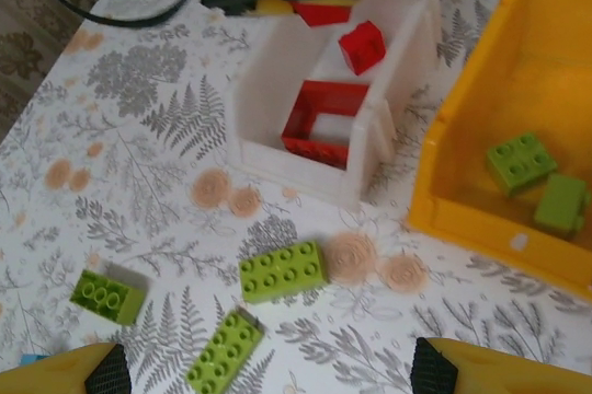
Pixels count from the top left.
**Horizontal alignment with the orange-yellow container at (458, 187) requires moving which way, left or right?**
Right

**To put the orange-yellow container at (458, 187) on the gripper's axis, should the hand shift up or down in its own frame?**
Down

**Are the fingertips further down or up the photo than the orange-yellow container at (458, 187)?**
Down

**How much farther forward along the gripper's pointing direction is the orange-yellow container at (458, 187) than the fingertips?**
Approximately 0.209 m

